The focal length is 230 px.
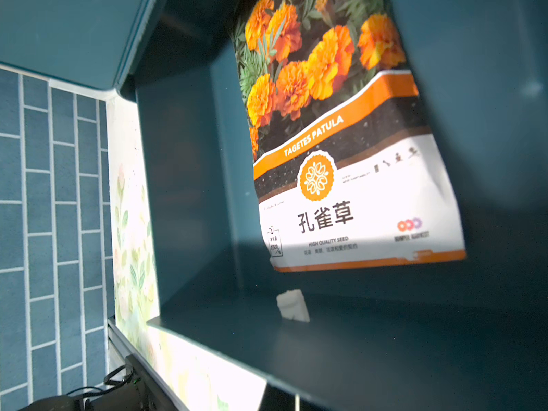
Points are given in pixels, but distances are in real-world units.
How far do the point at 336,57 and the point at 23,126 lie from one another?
28.22 inches

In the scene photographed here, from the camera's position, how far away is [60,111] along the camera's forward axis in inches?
22.95

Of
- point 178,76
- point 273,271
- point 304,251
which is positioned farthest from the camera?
point 178,76

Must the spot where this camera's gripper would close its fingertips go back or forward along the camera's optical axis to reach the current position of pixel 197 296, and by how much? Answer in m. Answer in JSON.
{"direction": "forward", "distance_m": 0.063}

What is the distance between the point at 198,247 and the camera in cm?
16.3

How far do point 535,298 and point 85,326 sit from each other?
772 mm

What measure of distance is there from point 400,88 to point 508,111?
0.113 ft

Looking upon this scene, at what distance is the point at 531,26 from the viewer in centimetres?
6.8

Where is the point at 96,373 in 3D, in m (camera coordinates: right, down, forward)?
(-0.426, 0.379, 0.579)

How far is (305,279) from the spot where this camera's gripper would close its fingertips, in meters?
0.041

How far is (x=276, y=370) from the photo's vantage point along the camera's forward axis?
6.7 centimetres

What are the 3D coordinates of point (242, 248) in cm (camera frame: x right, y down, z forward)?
(-2.3, 3.0, 17.5)

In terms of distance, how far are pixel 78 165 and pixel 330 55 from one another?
696 mm

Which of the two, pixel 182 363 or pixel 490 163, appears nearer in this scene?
pixel 490 163

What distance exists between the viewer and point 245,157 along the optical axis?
0.556 feet

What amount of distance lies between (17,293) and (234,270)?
2.002 feet

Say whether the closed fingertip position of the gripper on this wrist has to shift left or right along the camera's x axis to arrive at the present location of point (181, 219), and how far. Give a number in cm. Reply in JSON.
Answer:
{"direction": "left", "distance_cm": 6.8}

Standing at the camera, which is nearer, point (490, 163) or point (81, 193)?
point (490, 163)

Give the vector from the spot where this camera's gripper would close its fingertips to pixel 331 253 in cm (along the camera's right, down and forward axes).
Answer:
(2.0, -3.1, 1.5)

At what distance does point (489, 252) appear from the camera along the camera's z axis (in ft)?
0.244

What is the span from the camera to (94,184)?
1.998 ft

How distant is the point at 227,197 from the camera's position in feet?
0.599

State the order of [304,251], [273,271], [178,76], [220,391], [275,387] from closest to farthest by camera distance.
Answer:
[275,387], [304,251], [273,271], [178,76], [220,391]

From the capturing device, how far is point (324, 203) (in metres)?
0.110

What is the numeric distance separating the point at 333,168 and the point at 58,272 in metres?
0.699

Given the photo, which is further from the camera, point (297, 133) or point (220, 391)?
point (220, 391)

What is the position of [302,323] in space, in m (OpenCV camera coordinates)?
(0.012, 0.046, 0.094)
